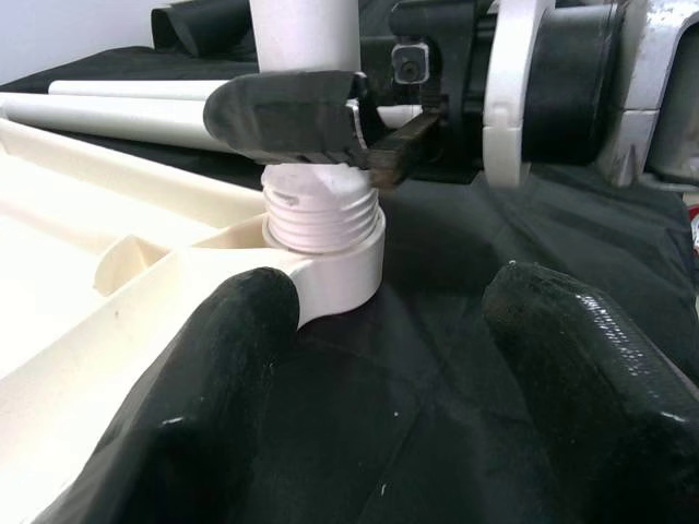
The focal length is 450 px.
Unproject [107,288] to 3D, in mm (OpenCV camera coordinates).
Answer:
(-94, 10, 167)

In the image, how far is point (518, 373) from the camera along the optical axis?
0.087 m

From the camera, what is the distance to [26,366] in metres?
0.118

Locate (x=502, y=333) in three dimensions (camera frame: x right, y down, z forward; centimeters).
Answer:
(3.1, 1.5, 9.3)

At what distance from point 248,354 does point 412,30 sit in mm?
109

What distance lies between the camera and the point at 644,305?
0.608 feet

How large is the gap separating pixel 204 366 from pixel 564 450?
5.6cm

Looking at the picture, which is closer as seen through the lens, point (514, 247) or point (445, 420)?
point (445, 420)

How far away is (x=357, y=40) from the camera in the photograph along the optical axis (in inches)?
5.30

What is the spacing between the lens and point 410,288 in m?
0.198

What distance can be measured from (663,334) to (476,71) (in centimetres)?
12.8

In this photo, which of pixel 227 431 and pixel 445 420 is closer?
pixel 227 431

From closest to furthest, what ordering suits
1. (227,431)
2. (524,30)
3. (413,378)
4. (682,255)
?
(227,431), (524,30), (413,378), (682,255)

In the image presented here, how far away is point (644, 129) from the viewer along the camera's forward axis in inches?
4.59

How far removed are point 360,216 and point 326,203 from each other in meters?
0.017

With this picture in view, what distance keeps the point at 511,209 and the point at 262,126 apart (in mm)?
165

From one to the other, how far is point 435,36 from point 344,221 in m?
0.067

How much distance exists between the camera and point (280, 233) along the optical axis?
0.171 m

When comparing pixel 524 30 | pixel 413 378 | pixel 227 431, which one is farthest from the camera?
pixel 413 378

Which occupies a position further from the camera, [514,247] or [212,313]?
[514,247]

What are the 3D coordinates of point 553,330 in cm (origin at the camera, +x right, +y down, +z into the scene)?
(3.3, 1.1, 7.3)

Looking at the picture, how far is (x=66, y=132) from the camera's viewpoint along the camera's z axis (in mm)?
337

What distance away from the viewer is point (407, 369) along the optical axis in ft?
0.536
